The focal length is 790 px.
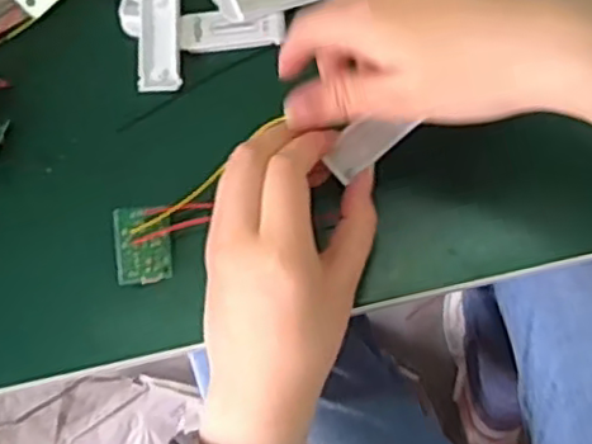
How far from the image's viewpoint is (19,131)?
41.4 cm

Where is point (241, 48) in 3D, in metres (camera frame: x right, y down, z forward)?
(-0.027, -0.091, 0.415)

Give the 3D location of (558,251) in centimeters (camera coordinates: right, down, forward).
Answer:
(12.8, 1.4, 37.5)

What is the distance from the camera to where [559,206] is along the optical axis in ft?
1.234

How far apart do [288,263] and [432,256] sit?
0.301 feet

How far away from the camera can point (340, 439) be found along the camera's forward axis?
1.909 ft

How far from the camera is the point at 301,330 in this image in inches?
13.18

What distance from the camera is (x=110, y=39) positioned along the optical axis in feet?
1.379

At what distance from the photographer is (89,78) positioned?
0.418 m

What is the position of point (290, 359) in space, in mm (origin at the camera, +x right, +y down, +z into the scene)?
(-1, 58, 339)

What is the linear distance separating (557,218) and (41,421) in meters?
0.949

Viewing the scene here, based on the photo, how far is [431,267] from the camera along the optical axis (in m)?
0.380

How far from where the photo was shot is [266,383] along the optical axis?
34.0 centimetres

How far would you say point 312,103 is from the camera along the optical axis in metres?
0.325
